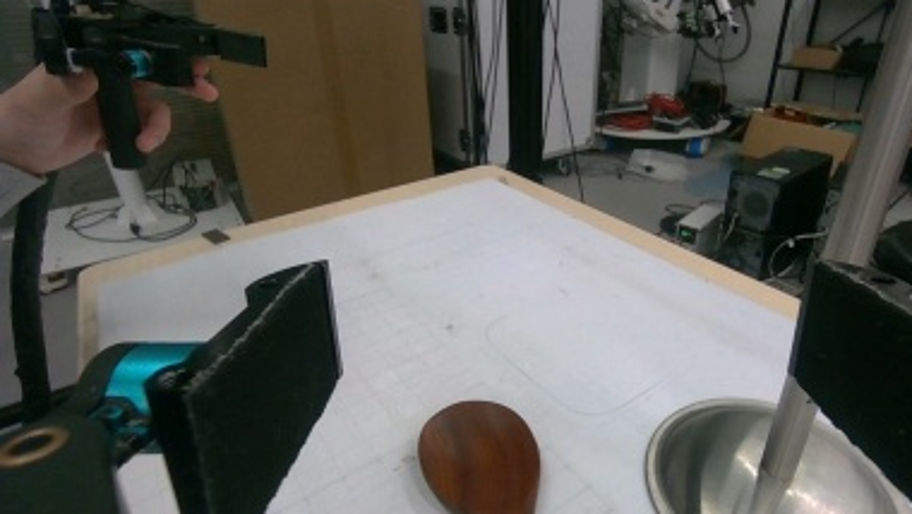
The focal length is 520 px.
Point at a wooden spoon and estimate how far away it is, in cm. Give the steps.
Location: (478, 455)
Endpoints: (426, 476), (538, 476)
Apparent size = 538 - 426 = 112 px
Actual size ≈ 6.6 cm
Depth = focal length · actual size / apparent size = 520 · 6.6 / 112 = 30.6 cm
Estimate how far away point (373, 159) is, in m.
2.067
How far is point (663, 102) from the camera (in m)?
2.980
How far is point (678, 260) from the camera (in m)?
0.564
